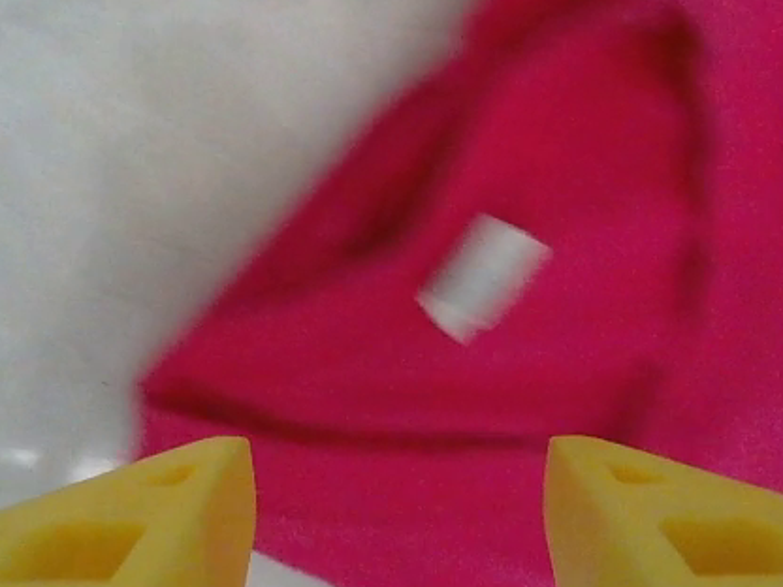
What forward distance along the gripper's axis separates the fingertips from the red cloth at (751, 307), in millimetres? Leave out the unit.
118

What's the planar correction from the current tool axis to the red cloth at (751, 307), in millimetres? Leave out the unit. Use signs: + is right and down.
109, 56

